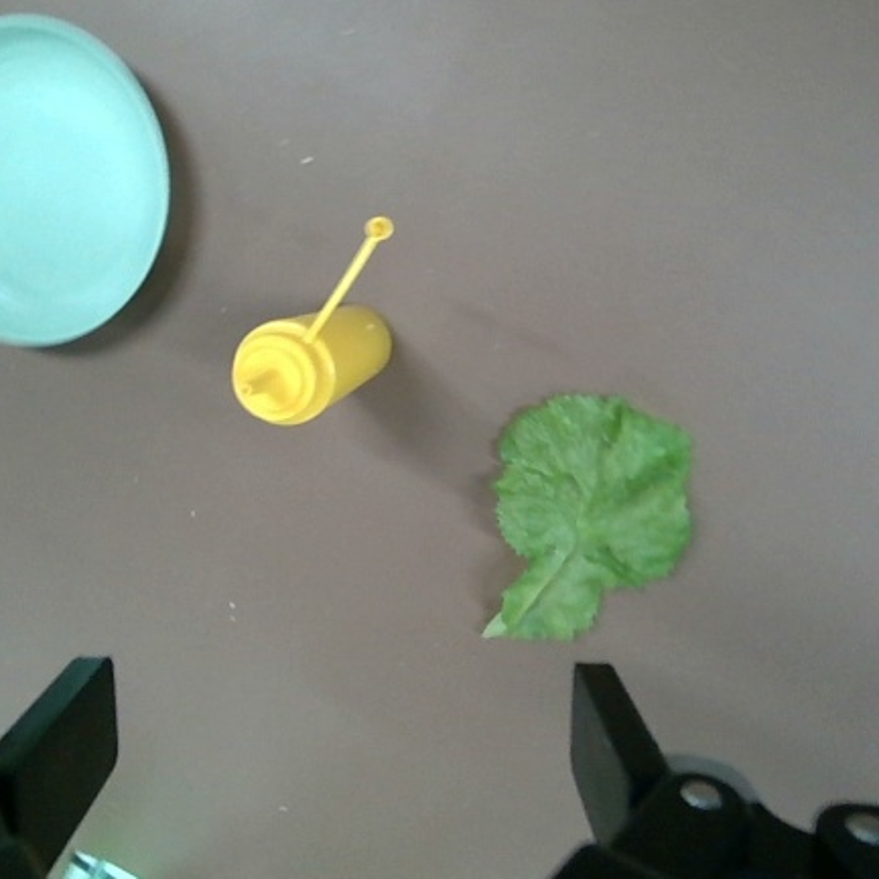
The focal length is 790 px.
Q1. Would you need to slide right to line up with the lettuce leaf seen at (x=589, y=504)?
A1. Yes

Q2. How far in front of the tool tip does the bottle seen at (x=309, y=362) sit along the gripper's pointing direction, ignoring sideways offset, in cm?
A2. 17.7

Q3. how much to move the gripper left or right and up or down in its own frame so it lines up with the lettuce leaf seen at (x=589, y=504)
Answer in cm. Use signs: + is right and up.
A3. [12.3, -3.8]

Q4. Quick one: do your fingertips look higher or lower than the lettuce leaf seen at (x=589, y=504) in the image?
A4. Lower

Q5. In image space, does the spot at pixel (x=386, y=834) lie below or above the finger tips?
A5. Below

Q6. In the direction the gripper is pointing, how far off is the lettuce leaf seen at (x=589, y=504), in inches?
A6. 11.5

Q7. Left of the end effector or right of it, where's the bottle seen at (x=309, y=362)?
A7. left

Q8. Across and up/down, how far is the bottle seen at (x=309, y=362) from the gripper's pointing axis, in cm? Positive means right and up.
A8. [-2.7, 5.4]

